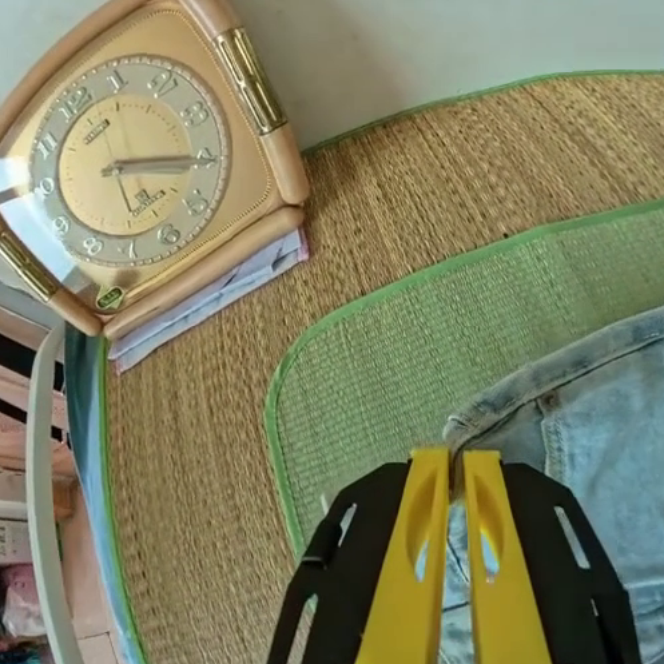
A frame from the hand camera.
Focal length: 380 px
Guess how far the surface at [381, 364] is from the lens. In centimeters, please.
Around 42.0 centimeters.
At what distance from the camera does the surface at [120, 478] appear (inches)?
Around 20.9 inches.
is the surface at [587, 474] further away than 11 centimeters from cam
Yes.
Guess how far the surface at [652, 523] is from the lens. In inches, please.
Around 8.7 inches.
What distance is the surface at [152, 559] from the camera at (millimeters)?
Around 449 millimeters.
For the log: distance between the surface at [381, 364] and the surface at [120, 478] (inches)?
Around 17.3 inches.
